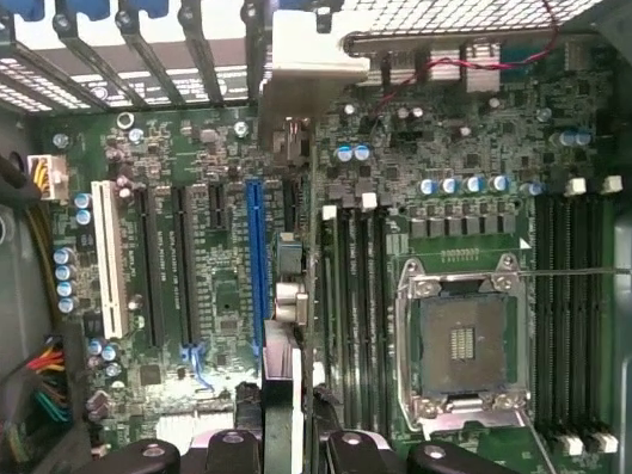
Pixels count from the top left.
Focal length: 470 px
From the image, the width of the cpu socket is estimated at 8 cm.
